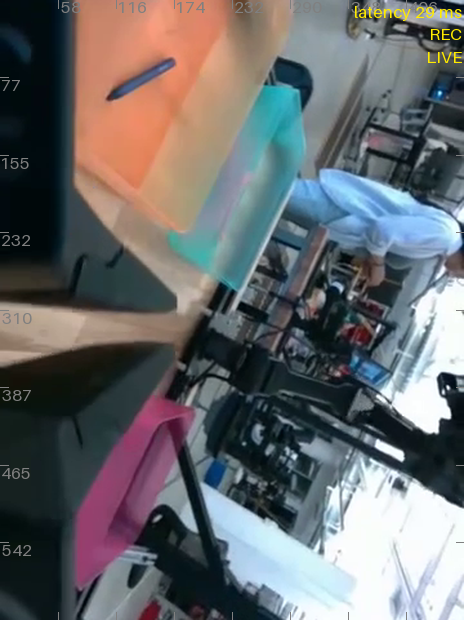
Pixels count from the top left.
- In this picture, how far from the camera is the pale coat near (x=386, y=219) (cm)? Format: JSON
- {"estimate_cm": 176}
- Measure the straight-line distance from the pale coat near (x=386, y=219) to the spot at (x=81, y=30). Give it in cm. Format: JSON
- {"estimate_cm": 170}
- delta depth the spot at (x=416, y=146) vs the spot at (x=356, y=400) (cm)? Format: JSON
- {"estimate_cm": 404}
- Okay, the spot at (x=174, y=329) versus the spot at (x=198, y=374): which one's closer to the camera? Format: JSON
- {"estimate": "spot at (x=174, y=329)"}
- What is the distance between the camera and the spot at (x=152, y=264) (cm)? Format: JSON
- {"estimate_cm": 51}
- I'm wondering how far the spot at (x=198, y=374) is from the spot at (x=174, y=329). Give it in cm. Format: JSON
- {"estimate_cm": 16}
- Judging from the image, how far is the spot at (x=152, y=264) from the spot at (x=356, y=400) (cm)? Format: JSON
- {"estimate_cm": 41}
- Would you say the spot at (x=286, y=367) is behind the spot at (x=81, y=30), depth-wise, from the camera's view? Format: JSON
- {"estimate": true}
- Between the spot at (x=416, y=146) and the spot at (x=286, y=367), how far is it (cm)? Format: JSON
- {"estimate_cm": 487}
